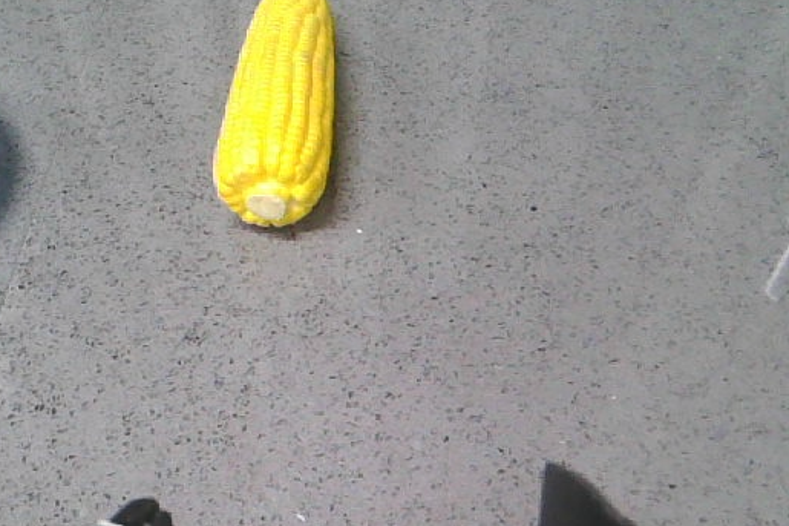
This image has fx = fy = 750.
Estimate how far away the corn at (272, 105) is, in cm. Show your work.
Physical size ≈ 5.0 cm
Edge pixels: (228, 98), (335, 117)
Size in pixels = sqrt((335 - 228)^2 + (117 - 98)^2) = 109 px
Distance from the camera = focal length * physical size / size in pixels = 750 * 5.0 / 109 = 34.4 cm
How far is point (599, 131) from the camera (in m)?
0.390
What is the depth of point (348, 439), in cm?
28.7
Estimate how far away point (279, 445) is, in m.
0.286
